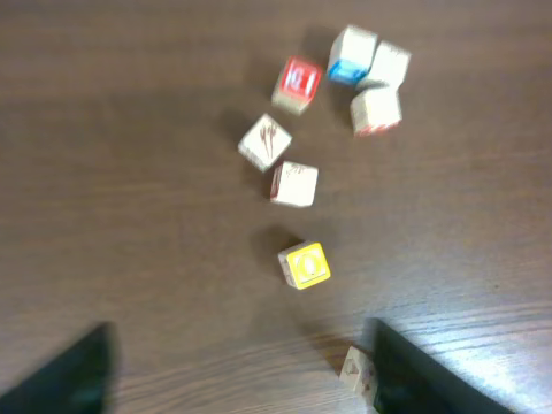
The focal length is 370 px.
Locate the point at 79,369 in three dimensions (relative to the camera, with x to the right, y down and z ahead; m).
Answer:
(-0.038, 0.032, 0.069)

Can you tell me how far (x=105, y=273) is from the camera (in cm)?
29.5

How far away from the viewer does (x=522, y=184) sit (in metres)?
0.403

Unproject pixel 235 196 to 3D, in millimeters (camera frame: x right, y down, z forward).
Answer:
(-36, -10, 327)

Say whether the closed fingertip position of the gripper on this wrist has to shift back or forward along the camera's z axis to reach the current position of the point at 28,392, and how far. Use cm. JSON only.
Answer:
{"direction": "back", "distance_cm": 3.7}

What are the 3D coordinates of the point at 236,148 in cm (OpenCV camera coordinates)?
(-3.6, -5.2, 33.1)

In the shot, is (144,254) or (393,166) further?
(393,166)

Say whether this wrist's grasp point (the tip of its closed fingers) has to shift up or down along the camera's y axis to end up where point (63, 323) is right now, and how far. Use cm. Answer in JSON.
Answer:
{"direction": "down", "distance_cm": 6.0}

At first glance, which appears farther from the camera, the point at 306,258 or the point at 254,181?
the point at 254,181

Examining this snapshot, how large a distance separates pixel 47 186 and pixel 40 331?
116 millimetres

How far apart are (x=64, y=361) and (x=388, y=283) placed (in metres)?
0.325

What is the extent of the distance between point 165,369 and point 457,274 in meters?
0.285

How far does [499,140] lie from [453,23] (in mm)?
130

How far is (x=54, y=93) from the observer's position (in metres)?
0.296

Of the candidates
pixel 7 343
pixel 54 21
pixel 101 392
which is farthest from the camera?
pixel 54 21

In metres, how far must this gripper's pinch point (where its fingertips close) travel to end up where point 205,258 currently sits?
0.228

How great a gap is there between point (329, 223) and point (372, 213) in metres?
0.043

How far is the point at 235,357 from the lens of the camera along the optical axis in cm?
31.6

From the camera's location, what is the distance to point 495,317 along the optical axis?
38.1cm

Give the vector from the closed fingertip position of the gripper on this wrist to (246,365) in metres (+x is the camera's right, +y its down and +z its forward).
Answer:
(-0.016, 0.101, 0.223)

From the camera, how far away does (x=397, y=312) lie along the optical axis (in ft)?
1.168

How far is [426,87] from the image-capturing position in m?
0.384

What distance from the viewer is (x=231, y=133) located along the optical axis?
0.331 m

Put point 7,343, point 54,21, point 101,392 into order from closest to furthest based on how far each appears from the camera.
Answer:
point 101,392, point 7,343, point 54,21

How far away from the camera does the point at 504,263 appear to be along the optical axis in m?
0.389

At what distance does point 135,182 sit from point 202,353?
0.510 feet

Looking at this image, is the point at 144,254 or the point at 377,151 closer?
the point at 144,254
